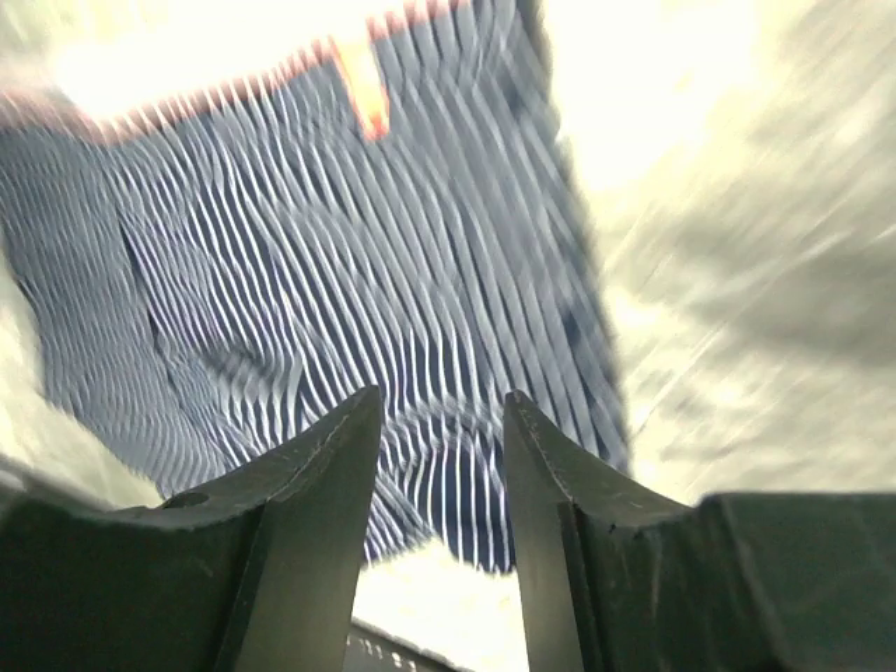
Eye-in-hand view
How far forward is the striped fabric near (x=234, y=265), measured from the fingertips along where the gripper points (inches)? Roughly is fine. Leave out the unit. 4
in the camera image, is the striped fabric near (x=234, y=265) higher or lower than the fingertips higher
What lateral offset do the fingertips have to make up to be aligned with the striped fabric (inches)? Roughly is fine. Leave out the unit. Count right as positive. -4
